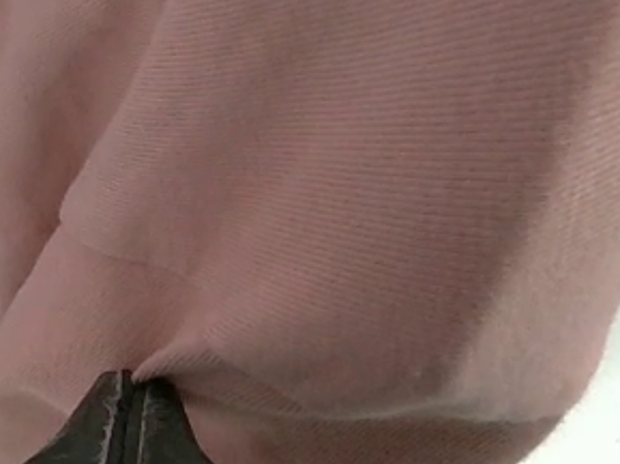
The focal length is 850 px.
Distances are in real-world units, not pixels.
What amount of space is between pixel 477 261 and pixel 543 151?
1.6 centimetres

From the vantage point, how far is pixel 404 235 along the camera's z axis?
115 mm

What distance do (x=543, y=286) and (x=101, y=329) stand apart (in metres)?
0.072

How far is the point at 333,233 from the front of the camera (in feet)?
0.392

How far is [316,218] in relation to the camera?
4.76 inches

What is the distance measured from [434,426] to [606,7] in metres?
0.069

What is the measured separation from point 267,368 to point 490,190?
0.138 ft

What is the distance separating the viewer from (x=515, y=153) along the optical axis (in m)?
0.108

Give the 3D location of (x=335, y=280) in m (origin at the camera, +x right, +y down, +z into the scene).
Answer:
(0.003, 0.007, 0.120)

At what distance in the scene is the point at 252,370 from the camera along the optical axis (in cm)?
12.9

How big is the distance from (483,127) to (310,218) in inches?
1.06

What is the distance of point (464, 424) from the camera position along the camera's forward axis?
13.8cm

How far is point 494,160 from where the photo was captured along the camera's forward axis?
0.109 metres

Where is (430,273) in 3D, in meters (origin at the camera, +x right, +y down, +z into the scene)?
(0.015, 0.006, 0.115)

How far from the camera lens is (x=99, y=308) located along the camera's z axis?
0.143 m

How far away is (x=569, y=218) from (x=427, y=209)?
0.017m

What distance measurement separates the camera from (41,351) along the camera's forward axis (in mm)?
151

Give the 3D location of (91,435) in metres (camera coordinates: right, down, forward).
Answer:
(-0.029, 0.027, 0.108)
